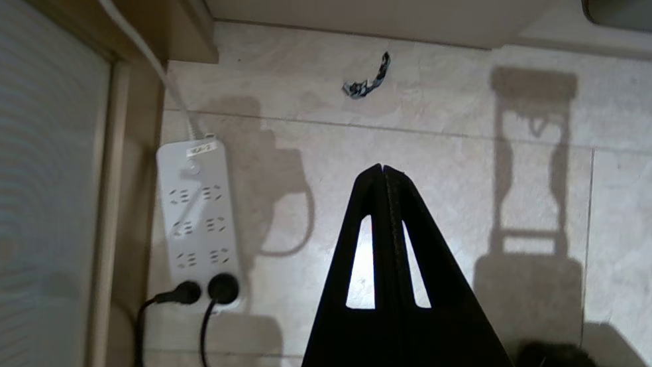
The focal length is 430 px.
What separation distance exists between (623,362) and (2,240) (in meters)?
0.75

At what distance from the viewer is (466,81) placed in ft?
1.97

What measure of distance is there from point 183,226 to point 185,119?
0.14 m

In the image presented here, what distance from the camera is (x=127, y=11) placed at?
0.45 m

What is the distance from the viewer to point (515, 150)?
0.60 metres

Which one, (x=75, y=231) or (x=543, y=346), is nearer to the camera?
(x=75, y=231)

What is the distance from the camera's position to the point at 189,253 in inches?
21.02

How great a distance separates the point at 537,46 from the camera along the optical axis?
23.65 inches

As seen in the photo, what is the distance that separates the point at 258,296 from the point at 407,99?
0.33m

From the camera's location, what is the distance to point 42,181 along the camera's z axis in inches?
14.33

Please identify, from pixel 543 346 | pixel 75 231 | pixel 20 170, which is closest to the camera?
pixel 20 170

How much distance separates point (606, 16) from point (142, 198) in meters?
0.63

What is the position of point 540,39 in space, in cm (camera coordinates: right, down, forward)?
(28.9, -19.4, 57.6)

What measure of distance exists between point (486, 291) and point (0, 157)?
0.56 m

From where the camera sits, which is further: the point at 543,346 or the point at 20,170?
the point at 543,346

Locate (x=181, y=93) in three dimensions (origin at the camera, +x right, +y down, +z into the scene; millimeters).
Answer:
(-189, -118, 581)

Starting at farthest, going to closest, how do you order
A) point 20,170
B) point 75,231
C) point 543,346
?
point 543,346
point 75,231
point 20,170

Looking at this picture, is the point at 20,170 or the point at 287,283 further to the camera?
the point at 287,283

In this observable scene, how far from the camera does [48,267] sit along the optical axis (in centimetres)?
37.6

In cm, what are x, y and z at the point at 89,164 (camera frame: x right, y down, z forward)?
(-23.0, -1.8, 43.2)

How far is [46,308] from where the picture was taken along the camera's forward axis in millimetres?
377

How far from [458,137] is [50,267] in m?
0.49

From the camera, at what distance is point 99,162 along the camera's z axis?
451mm
